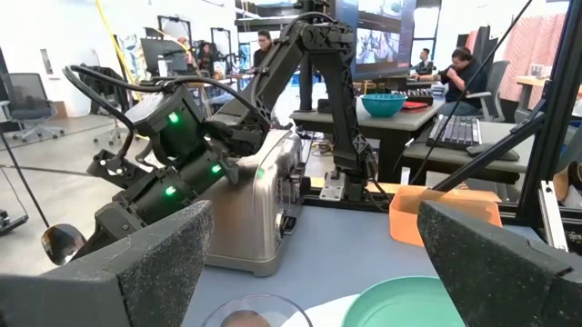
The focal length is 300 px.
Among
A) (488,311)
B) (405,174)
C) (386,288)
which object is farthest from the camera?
(405,174)

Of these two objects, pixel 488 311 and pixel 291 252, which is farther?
pixel 291 252

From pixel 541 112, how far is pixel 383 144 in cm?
41.8

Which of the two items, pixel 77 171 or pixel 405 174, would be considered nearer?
pixel 405 174

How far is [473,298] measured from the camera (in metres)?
0.080

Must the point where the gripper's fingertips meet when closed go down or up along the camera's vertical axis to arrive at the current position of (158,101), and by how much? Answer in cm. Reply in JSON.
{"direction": "up", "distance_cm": 9.3}

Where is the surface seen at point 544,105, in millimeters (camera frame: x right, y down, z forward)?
(516, -125, 598)

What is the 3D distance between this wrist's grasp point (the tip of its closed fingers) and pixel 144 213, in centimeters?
29.0

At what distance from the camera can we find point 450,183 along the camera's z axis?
657 mm

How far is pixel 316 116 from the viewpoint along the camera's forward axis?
3.541 ft

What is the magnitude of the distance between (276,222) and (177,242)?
419 millimetres

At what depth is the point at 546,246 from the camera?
0.071 m

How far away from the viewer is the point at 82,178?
3.462 m

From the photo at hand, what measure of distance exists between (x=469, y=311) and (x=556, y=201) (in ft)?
2.118

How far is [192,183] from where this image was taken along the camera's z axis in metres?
0.360

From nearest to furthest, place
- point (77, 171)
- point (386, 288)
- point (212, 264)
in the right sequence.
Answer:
1. point (386, 288)
2. point (212, 264)
3. point (77, 171)

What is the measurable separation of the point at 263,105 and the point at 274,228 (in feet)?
0.649

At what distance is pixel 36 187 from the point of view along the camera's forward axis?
3.205 meters

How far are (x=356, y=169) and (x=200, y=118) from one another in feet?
1.319

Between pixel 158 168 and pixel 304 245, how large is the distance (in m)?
0.325

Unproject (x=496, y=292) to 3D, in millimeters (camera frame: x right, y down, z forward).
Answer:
(50, 31, 72)

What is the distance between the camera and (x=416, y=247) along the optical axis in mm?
566

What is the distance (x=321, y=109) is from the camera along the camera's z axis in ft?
3.637

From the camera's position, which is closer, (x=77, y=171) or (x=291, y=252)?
(x=291, y=252)

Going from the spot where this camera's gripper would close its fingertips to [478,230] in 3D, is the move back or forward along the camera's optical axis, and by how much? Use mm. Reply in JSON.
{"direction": "back", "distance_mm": 30}

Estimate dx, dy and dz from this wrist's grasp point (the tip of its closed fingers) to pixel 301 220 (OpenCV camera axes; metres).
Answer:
(0.008, 0.104, 0.564)

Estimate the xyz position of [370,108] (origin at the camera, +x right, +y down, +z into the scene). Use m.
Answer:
(0.263, -0.198, 1.003)
